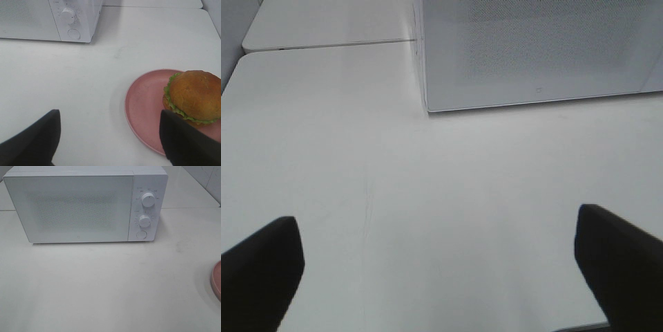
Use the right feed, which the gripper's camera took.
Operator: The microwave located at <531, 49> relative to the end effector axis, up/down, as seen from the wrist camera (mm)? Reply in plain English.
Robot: The up/down offset of the microwave located at <531, 49> from the tool axis, in the gripper's own frame, is 37 mm up.
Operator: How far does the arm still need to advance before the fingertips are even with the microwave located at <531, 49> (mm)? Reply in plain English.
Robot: Moving straight along its axis, the tool tip reaches the level of the microwave located at <531, 49> after 384 mm.
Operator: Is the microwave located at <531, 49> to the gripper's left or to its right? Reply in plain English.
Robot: Horizontally, the microwave located at <531, 49> is offset from the gripper to the right.
